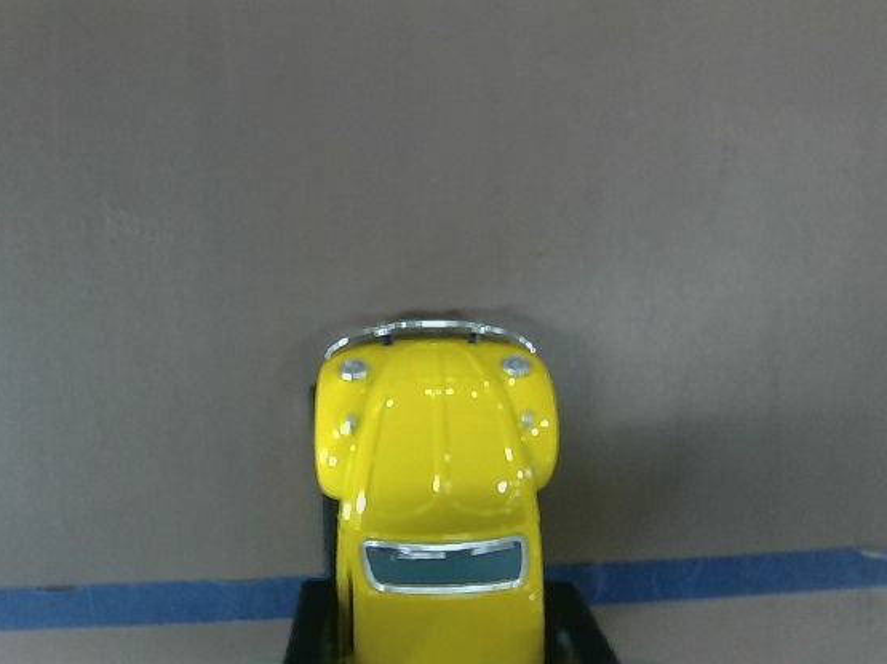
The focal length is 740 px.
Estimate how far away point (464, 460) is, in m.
0.139
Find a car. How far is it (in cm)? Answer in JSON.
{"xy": [433, 409], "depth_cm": 14.2}
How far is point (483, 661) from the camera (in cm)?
13.4
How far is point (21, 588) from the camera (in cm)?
16.8
